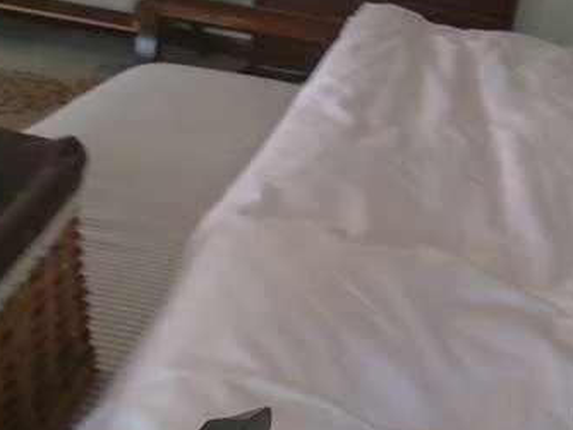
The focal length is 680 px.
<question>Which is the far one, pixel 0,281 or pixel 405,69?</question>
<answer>Pixel 405,69, it's more distant.</answer>
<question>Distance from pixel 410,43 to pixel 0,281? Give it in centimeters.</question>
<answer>Approximately 101 cm.</answer>
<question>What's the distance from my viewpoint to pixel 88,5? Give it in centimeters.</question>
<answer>297 cm.</answer>
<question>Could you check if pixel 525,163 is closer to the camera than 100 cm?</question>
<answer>Yes.</answer>
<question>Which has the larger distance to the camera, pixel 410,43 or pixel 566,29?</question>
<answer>Pixel 566,29 is more distant.</answer>
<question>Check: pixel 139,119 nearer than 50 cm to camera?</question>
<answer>No.</answer>
